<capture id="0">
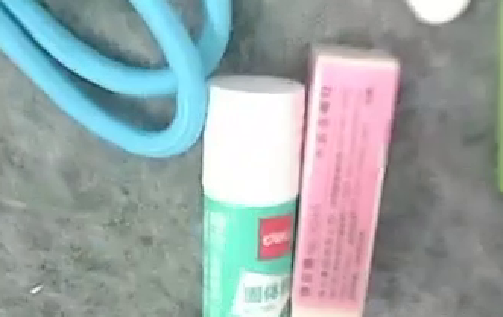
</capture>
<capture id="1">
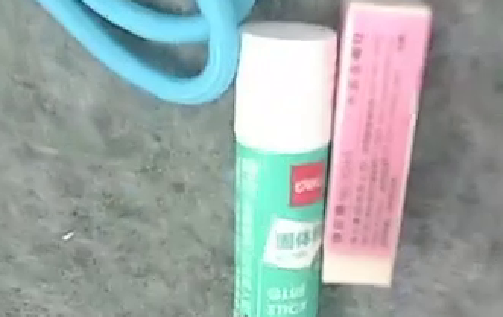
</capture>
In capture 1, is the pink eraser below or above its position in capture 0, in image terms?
Above
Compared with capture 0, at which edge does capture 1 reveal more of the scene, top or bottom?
Bottom
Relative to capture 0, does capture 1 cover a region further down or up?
Down
